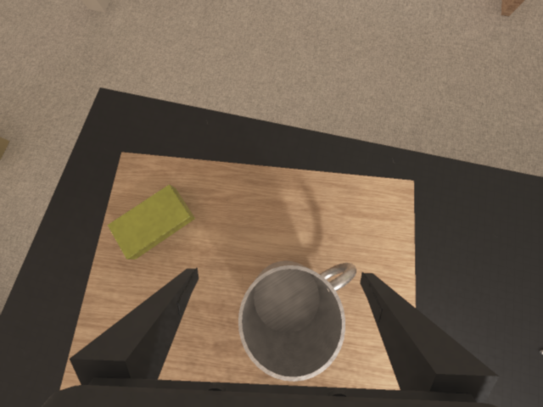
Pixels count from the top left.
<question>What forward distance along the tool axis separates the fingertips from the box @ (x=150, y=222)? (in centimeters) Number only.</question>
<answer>15.8</answer>
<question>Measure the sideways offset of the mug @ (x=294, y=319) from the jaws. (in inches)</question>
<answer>right: 0.8</answer>
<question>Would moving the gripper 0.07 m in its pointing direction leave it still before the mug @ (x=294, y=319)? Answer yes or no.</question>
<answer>yes</answer>
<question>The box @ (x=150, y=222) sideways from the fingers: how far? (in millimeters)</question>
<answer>left: 167</answer>
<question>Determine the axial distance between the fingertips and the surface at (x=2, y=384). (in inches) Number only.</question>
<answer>2.6</answer>
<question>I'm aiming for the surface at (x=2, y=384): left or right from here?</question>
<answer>left</answer>
